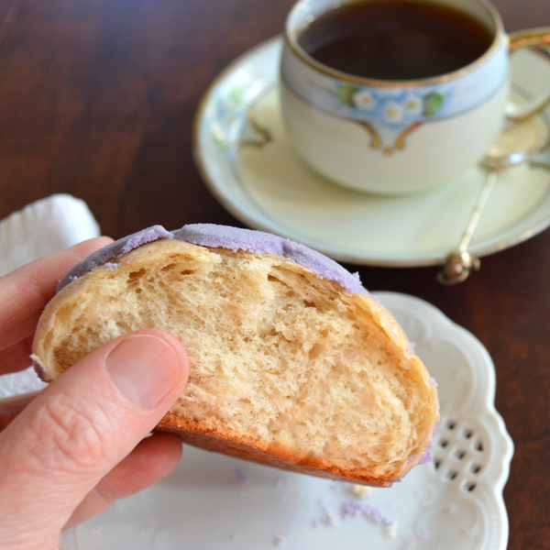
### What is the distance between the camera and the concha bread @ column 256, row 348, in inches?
8.9

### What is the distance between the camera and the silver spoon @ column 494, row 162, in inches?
13.1

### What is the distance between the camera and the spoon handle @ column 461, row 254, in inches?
11.5

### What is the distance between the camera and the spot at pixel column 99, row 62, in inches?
16.2

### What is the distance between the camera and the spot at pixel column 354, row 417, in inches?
9.1

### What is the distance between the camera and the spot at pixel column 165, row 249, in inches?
8.3

